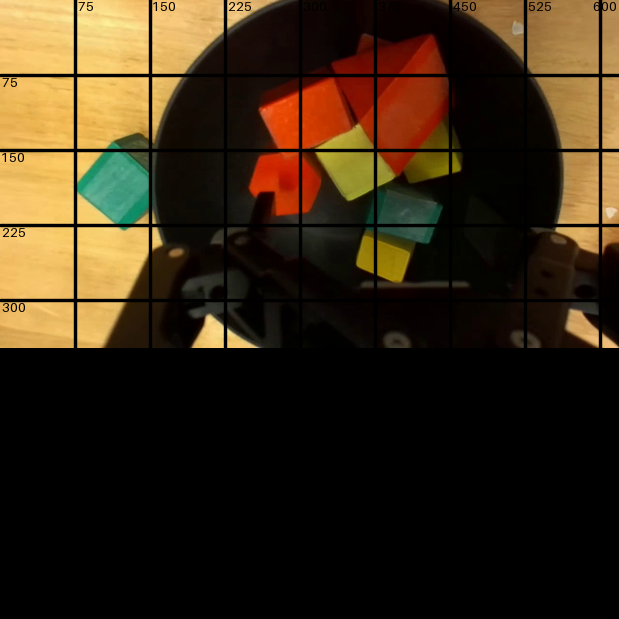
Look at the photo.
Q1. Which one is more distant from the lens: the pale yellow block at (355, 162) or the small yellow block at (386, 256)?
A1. the small yellow block

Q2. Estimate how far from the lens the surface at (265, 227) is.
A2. 5.0 in

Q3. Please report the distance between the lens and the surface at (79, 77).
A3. 8.3 in

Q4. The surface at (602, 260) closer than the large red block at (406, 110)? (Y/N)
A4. Y

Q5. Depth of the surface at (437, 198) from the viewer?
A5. 7.6 in

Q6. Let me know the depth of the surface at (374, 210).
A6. 7.6 in

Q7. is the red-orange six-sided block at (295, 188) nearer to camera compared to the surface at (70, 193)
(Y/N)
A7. Y

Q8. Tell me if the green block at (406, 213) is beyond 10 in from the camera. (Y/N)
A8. N

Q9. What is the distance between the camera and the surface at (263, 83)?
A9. 7.0 in

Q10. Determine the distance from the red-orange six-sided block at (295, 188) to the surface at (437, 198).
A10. 3.0 in

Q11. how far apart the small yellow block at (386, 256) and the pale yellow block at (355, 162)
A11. 2.4 in

